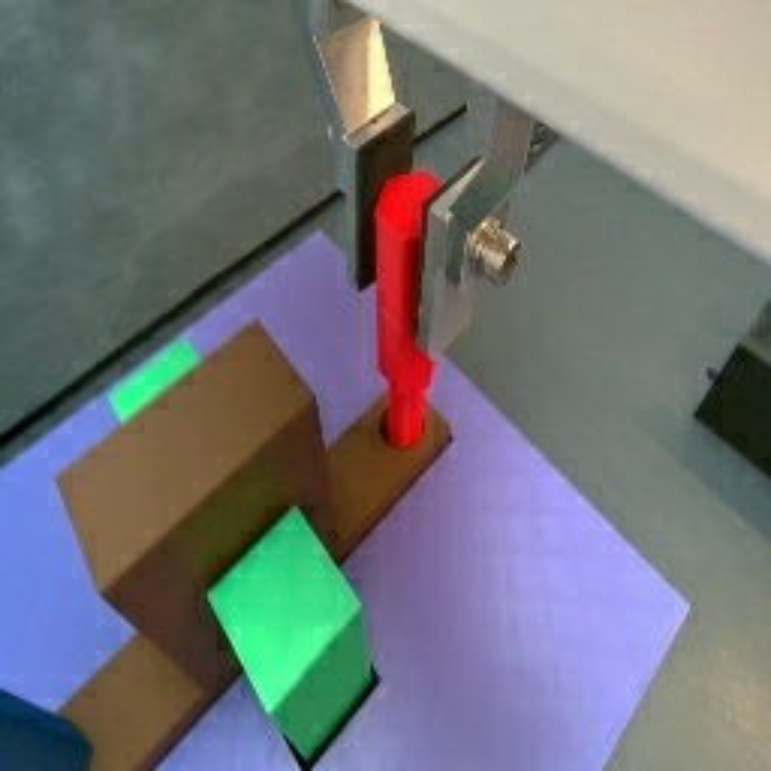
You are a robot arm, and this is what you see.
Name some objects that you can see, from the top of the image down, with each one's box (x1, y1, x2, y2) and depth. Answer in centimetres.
1. purple board: [0, 235, 687, 771], 17.3 cm
2. brown block: [57, 325, 337, 693], 11.2 cm
3. green block: [108, 340, 202, 425], 16.5 cm
4. brown block: [328, 398, 452, 560], 19.3 cm
5. green block: [208, 509, 370, 762], 12.3 cm
6. brown block: [60, 635, 220, 771], 15.5 cm

